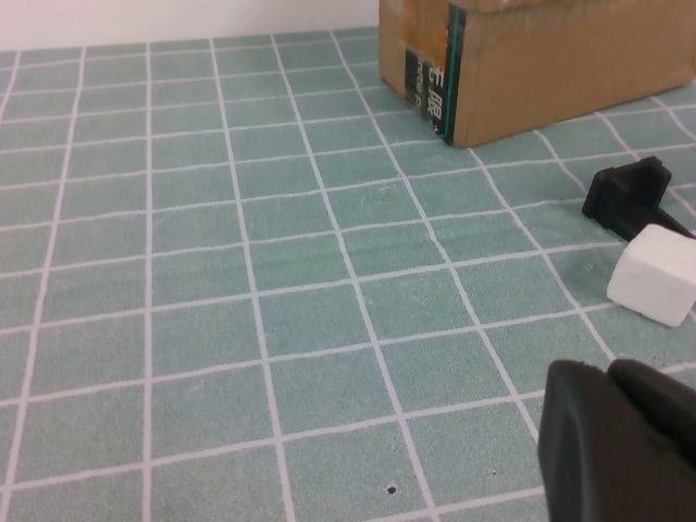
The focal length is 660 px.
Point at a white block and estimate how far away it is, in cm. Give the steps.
Position in the image: (654, 280)
Opposite edges: (643, 314), (676, 232)
Size in the image = √((676 − 643)² + (314 − 232)²) = 88 px
Actual size ≈ 4.0 cm
Distance from the camera = focal length × actual size / size in the image = 660 × 4.0 / 88 = 30.0 cm
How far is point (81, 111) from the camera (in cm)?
43.9
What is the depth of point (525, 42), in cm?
37.1
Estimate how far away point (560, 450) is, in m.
0.103
